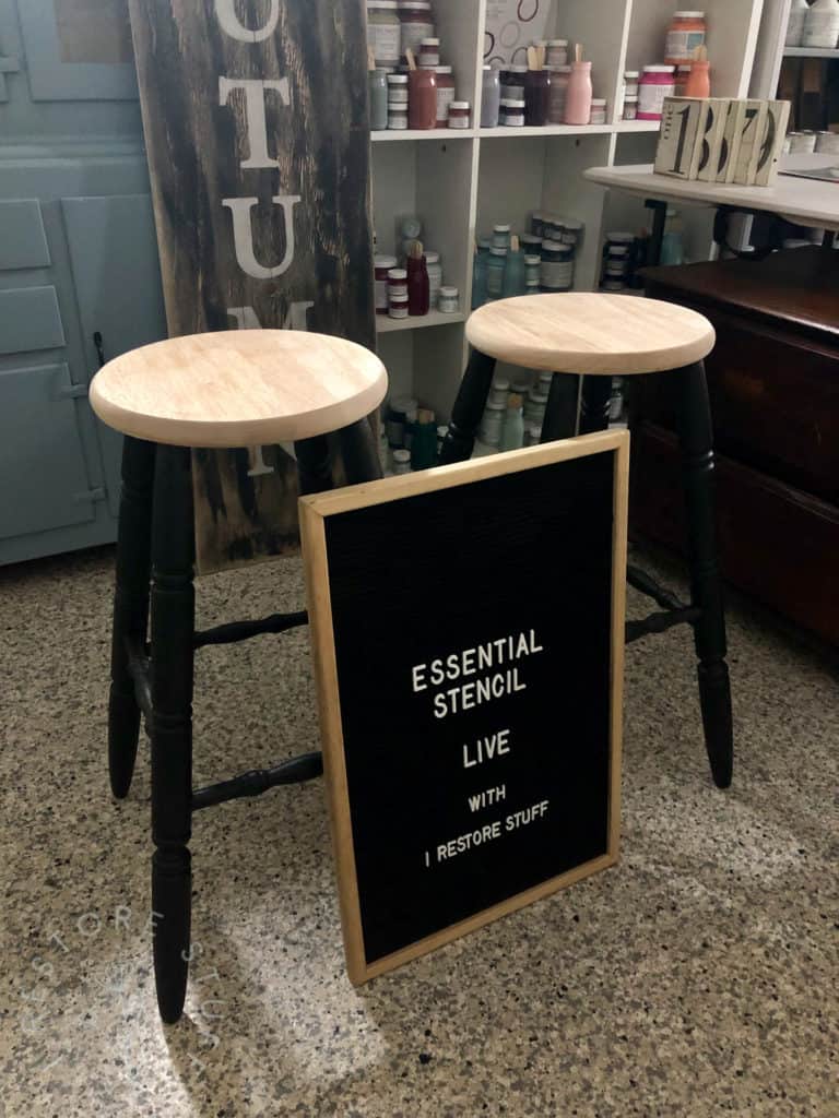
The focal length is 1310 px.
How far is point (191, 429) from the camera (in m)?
1.33
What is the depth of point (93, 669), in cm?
219.1
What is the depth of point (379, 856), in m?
1.56
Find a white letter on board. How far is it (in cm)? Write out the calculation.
Pixel: (255, 114)
Opposite edges: (249, 79), (263, 167)
Span in the image = √((263 − 249)² + (167 − 79)²) = 89 px
Physical span ≈ 14.8 cm
Distance = focal length × physical span ÷ span in the image = 1310 × 14.8 ÷ 89 = 217.8 cm
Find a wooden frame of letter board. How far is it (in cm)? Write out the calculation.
Pixel: (331, 690)
Opposite edges: (385, 972), (487, 458)
Span in the image = √((487 − 385)² + (972 − 458)²) = 524 px
Physical span ≈ 60.1 cm
Distance = focal length × physical span ÷ span in the image = 1310 × 60.1 ÷ 524 = 150.2 cm
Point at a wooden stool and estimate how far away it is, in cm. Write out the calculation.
Pixel: (164, 559)
Opposite edges: (164, 1018), (247, 330)
Span in the image = √((247 − 164)² + (1018 − 330)²) = 693 px
Physical span ≈ 77.4 cm
Distance = focal length × physical span ÷ span in the image = 1310 × 77.4 ÷ 693 = 146.3 cm
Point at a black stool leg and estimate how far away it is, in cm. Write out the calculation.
Pixel: (174, 724)
Opposite edges: (169, 1019), (174, 447)
Span in the image = √((174 − 169)² + (1019 − 447)²) = 572 px
Physical span ≈ 63.4 cm
Distance = focal length × physical span ÷ span in the image = 1310 × 63.4 ÷ 572 = 145.2 cm
